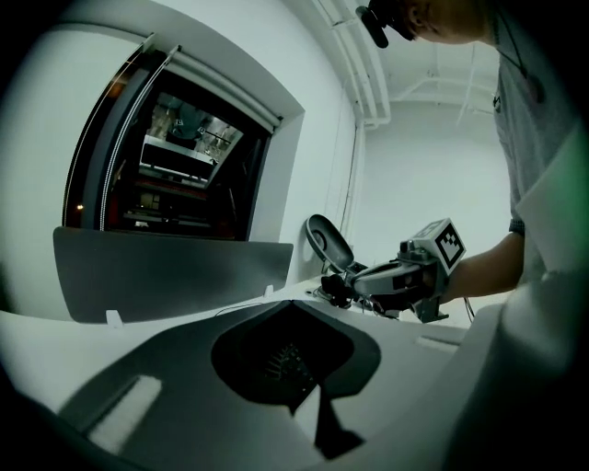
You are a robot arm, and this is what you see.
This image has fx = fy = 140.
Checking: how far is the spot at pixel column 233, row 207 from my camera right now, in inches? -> 35.2 in
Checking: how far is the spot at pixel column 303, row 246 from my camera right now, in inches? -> 36.7 in
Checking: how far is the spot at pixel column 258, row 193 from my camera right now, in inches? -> 32.5 in
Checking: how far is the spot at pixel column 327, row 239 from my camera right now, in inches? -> 40.2 in
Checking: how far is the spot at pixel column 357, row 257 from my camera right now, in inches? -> 68.0 in
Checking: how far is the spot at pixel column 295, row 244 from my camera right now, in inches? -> 33.3 in
